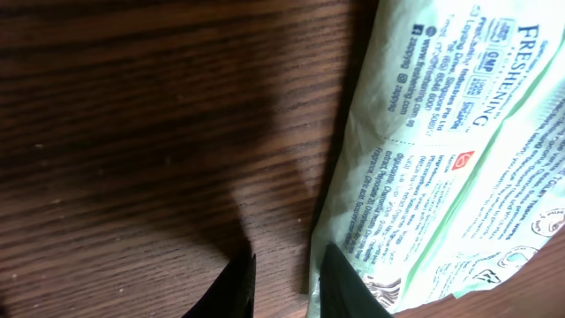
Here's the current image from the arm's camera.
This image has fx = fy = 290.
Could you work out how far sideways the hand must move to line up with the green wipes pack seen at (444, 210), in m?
Right by 0.053 metres
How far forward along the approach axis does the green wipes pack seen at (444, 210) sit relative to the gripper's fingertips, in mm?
6 millimetres
